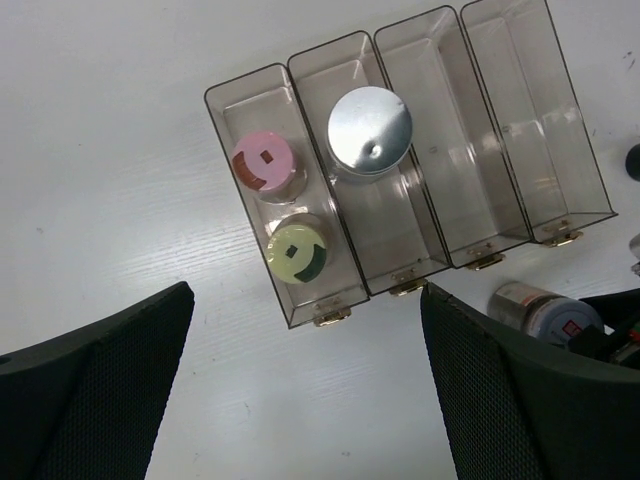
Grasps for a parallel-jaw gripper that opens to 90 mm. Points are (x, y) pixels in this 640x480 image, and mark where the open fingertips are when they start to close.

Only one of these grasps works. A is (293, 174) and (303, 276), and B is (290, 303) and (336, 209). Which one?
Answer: B

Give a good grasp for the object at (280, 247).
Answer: [[257, 240], [336, 261]]

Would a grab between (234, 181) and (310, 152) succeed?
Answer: No

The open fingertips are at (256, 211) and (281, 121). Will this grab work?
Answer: Yes

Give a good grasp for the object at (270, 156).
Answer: [[263, 206], [282, 127]]

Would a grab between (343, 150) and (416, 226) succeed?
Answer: No

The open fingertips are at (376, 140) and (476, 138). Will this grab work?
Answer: No

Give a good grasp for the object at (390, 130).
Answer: [[319, 105], [406, 171]]

